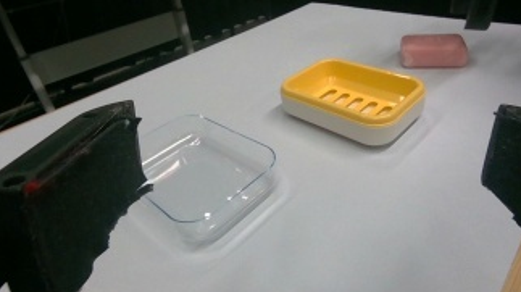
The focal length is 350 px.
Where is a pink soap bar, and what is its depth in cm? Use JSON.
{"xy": [428, 50], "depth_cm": 43.4}
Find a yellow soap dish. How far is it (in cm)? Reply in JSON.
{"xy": [358, 99], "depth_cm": 37.8}
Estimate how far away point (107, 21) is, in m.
2.00
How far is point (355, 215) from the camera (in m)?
0.26
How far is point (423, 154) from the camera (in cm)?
30.5
